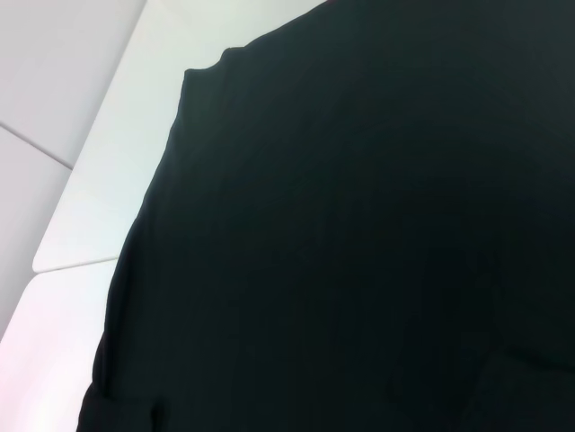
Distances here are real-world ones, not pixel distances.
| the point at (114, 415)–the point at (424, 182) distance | 33.8 cm |
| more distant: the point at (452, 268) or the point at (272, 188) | the point at (272, 188) |
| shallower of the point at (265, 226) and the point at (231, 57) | the point at (265, 226) |
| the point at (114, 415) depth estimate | 49.0 cm |
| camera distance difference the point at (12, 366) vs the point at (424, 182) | 27.1 cm |
